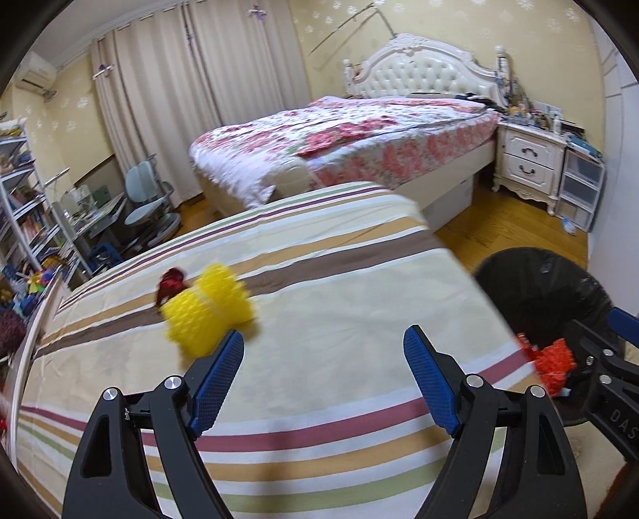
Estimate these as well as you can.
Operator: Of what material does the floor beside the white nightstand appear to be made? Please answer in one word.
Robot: Wood
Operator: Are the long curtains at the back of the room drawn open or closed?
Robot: Drawn closed
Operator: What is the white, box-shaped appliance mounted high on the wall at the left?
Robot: It is an air conditioner.
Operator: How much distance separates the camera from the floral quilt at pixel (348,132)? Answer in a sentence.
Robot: I'd estimate 68.5 cm.
